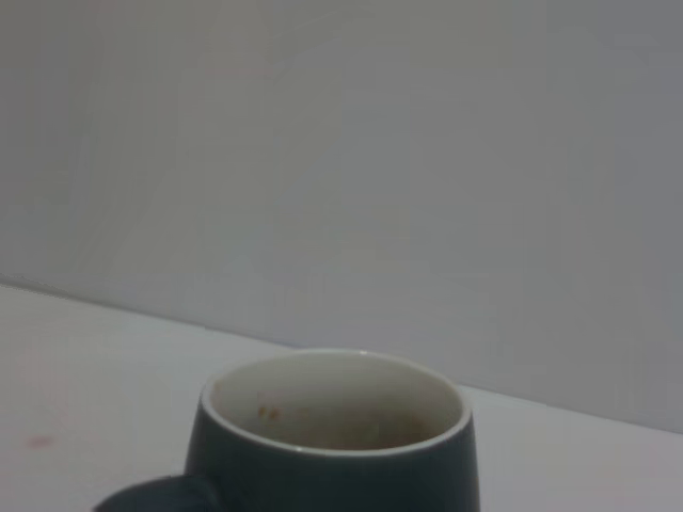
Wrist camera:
- less depth (pixel (122, 462) vs pixel (83, 323)): Pixel (122, 462)
- pixel (109, 341) z distance from camera: 20.4 inches
- pixel (548, 16) distance to camera: 14.8 inches
- closest to lens, pixel (139, 441) or pixel (38, 345): Pixel (139, 441)
- pixel (169, 21) camera distance: 19.7 inches
- pixel (38, 345)–pixel (122, 462) distance: 7.7 inches
